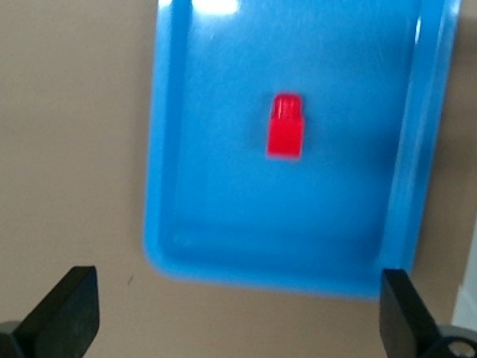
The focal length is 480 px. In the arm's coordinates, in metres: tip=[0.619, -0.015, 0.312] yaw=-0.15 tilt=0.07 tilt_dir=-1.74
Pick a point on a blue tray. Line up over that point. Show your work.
Blue tray: at (337, 24)
Where the gripper would land: (259, 128)
Error right in the picture: about 0.076 m
Error up in the picture: about 0.099 m
Picture right, in the arm's axes = (cos(yaw), sin(yaw)) = (cos(-0.15), sin(-0.15)) = (0.989, -0.149)
Picture up, in the arm's axes = (-sin(yaw), cos(yaw)) = (0.149, 0.989)
Move = error right * picture right + error up * picture up = 0.076 * (0.989, -0.149) + 0.099 * (0.149, 0.989) = (0.090, 0.087) m
Target = tip + move = (0.619, -0.015) + (0.090, 0.087) = (0.709, 0.072) m
Length of the move = sqrt(0.090^2 + 0.087^2) = 0.125 m
Lined up before moving (within 0.02 m)? 0.125 >= 0.02, so no
